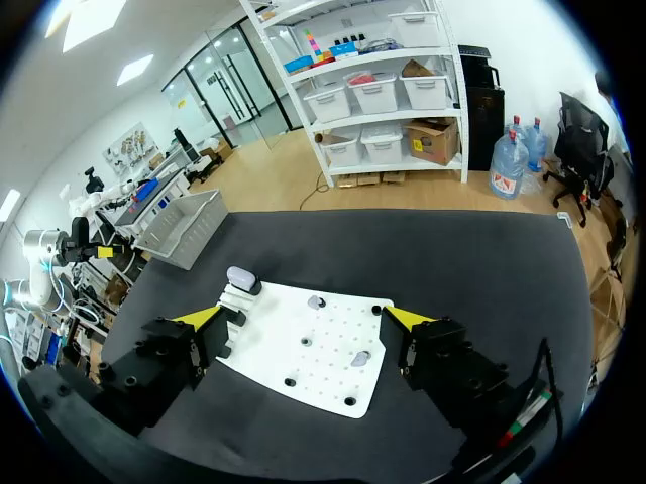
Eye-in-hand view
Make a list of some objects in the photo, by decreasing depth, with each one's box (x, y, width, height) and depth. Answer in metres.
- brown cardboard box: [200, 140, 32, 21]; 3.585 m
- brown cardboard box: [383, 171, 23, 13]; 1.554 m
- white plastic storage box: [322, 127, 40, 39]; 1.542 m
- white metal shelf: [329, 149, 133, 26]; 1.393 m
- white plastic storage box: [361, 124, 42, 41]; 1.347 m
- white plastic storage box: [304, 83, 46, 39]; 1.235 m
- brown cardboard box: [405, 118, 53, 47]; 1.151 m
- white metal shelf: [311, 98, 150, 34]; 1.100 m
- white plastic storage box: [348, 73, 50, 41]; 1.077 m
- white plastic storage box: [400, 76, 47, 33]; 0.912 m
- gray plastic bin: [135, 190, 93, 80]; 0.652 m
- white perforated board: [218, 282, 175, 136]; 0.245 m

